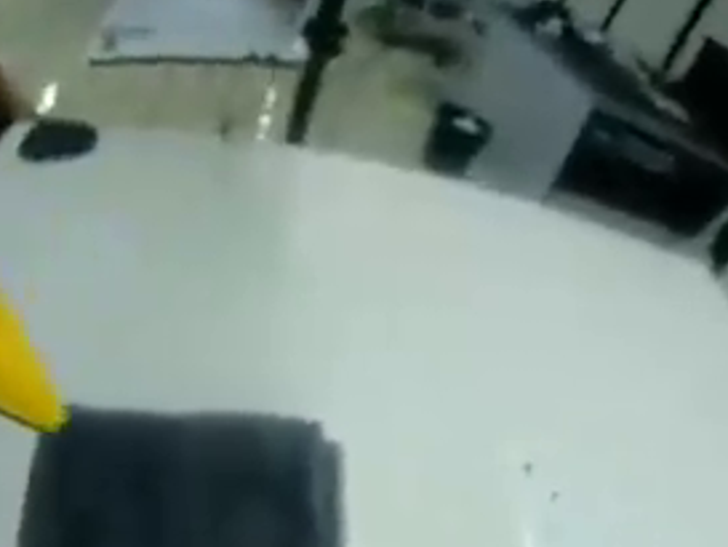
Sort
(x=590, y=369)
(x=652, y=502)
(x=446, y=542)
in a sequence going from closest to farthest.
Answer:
(x=446, y=542) < (x=652, y=502) < (x=590, y=369)

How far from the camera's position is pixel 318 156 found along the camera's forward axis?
75.6 cm

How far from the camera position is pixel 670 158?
7.144 feet

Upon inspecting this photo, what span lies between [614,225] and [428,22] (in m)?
1.856

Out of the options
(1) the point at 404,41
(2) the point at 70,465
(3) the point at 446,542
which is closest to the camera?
(2) the point at 70,465

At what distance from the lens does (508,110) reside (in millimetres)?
2531

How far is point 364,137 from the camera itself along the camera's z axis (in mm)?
2616

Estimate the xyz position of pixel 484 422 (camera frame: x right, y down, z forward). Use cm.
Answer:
(10.7, 13.0, 48.0)

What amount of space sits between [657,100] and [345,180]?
2062mm

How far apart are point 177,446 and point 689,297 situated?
2.741 ft

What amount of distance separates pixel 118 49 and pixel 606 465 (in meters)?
0.704

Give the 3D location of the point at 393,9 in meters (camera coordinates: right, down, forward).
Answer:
(0.200, -1.902, 3.721)

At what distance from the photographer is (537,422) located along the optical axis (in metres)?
0.501

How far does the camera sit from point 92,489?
276 mm

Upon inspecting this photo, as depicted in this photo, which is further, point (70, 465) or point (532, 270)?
point (532, 270)

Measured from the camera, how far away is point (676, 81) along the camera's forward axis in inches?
133.05

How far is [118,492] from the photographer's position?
280 millimetres

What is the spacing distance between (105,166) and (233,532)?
491 millimetres

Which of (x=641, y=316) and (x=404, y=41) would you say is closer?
(x=641, y=316)

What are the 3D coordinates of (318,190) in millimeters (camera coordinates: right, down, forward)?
(-54, -103, 690)

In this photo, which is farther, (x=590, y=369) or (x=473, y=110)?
(x=473, y=110)

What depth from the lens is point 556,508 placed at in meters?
0.431

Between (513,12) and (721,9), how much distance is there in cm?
198.8
